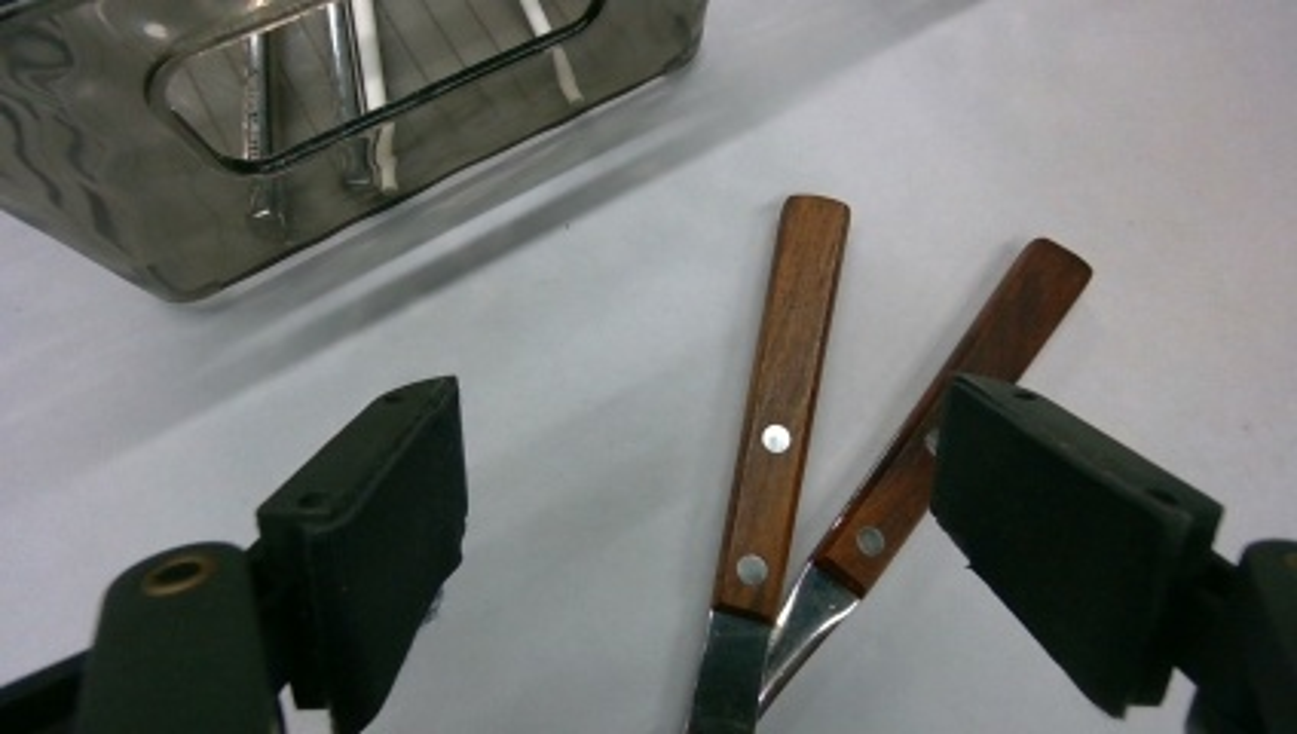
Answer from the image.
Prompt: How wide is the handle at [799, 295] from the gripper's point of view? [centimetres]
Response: approx. 1.5 cm

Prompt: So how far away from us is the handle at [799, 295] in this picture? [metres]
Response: approx. 0.152 m

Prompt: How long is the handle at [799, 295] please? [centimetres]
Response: approx. 9.5 cm

